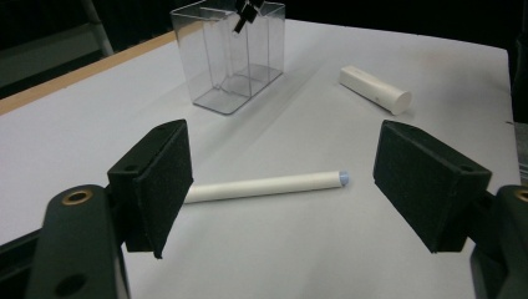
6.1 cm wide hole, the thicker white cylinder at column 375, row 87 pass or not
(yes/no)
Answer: Yes
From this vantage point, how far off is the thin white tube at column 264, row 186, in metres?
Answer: 0.209 m
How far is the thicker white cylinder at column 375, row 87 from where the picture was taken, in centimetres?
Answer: 29.4 cm
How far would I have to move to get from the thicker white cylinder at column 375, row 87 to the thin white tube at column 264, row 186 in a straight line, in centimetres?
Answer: 17.7 cm
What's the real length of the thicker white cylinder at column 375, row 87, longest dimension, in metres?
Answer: 0.087 m
